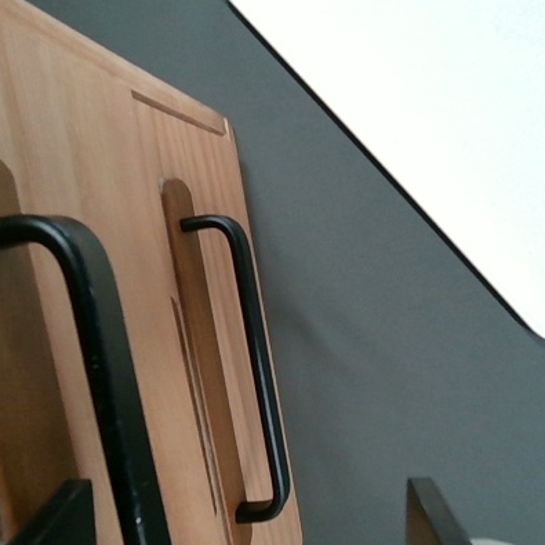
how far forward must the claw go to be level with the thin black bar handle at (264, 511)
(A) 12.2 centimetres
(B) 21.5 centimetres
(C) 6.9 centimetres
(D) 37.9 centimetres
(A) 12.2 centimetres
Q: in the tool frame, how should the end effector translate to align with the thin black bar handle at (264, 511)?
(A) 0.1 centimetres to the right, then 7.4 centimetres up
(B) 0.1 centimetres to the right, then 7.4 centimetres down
(B) 0.1 centimetres to the right, then 7.4 centimetres down
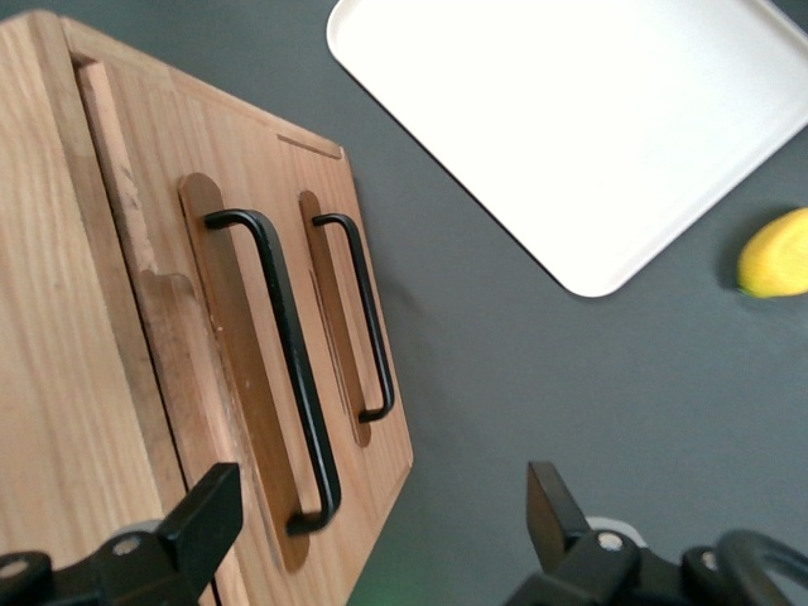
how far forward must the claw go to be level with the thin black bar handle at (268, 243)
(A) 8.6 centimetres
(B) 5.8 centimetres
(A) 8.6 centimetres
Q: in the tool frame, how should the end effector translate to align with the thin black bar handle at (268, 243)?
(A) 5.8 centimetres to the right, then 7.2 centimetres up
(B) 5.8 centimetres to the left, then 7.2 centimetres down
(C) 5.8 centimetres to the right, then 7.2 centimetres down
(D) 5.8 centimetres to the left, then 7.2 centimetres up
(D) 5.8 centimetres to the left, then 7.2 centimetres up
